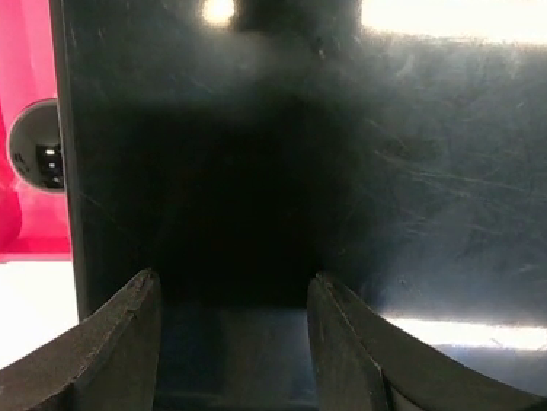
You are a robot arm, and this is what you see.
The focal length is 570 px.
[request] How far is the spot at (73, 102) located from the black box at (351, 134)? Roughly is fine.
[reply] 7 cm
[request] Estimate how far from the lens the black box at (351, 134) is. Roughly is fine.
[reply] 14 cm
[request] If you stretched a string from the spot at (236, 32) straight to the spot at (72, 107), how long would it be? Roughly is fine.
[reply] 4 cm
[request] What's the distance from my viewpoint to the spot at (236, 32)? Roughly is fine.
[reply] 13 cm
[request] The spot at (301, 251) is less than 7 cm from camera, true?
[reply] no
[request] how far away is the spot at (73, 102) from the camera in this shot
Roughly is fine.
[reply] 14 cm
[request] Report the depth value at the spot at (272, 303). Roughly is fine.
[reply] 15 cm
